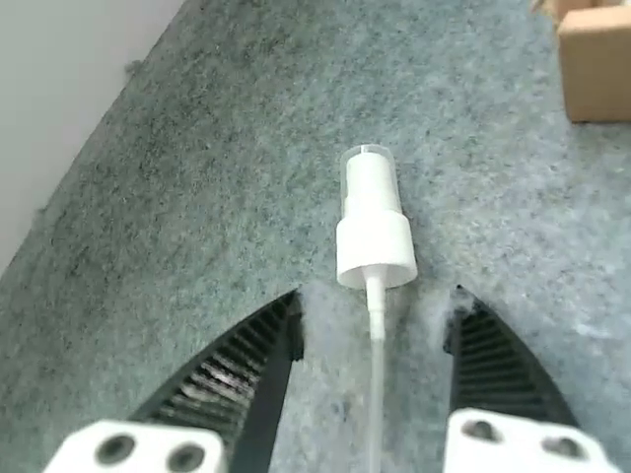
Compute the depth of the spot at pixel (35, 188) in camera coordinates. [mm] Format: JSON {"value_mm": 256}
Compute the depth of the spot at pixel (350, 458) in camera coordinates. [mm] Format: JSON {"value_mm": 132}
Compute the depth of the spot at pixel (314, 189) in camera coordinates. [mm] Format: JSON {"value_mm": 171}
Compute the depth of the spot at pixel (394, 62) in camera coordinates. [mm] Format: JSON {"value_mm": 172}
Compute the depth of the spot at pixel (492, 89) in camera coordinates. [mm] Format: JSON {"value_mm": 149}
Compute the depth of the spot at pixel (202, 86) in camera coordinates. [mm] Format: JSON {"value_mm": 223}
